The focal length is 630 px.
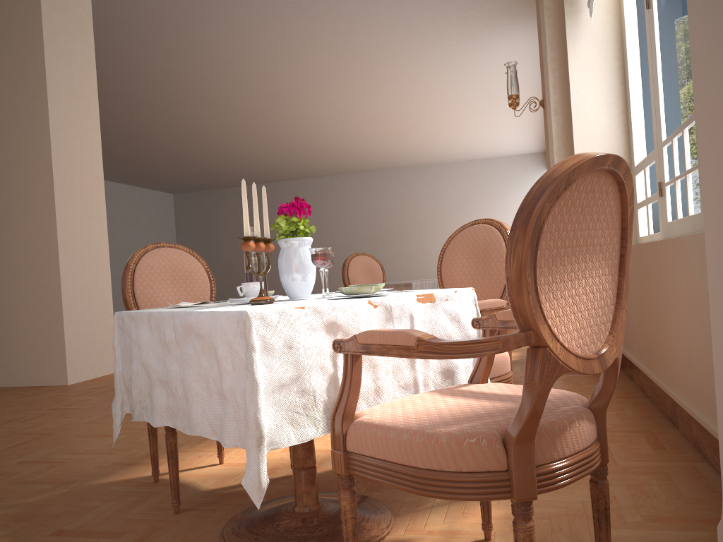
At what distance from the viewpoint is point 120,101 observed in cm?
1065

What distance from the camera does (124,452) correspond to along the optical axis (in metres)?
2.89

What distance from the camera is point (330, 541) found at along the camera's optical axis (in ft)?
5.55

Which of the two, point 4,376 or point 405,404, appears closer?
point 405,404

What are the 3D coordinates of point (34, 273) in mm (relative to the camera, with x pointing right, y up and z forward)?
(-2762, 44, 5296)

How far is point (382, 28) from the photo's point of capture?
27.2 ft

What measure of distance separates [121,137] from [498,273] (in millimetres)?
12500

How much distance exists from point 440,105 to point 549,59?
8141 mm

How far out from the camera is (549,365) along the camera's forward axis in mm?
1094

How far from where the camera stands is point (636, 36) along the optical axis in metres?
3.73

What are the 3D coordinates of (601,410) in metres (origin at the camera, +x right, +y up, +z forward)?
(0.50, -0.28, 1.31)

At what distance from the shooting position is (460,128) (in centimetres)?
1452

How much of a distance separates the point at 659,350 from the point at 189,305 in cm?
213

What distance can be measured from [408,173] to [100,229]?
14.3 meters

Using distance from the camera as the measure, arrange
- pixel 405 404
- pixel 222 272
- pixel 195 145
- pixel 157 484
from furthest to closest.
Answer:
pixel 222 272, pixel 195 145, pixel 157 484, pixel 405 404

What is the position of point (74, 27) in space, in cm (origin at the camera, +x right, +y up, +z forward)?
(-257, 225, 561)

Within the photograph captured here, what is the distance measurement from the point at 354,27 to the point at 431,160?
10.4 meters

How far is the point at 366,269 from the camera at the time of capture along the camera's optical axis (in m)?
5.07

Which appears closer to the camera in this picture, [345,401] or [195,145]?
[345,401]

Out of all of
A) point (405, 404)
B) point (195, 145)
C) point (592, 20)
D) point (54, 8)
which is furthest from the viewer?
point (195, 145)

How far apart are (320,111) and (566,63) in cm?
830

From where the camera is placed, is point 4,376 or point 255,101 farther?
point 255,101

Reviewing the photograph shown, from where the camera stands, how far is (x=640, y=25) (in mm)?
3606
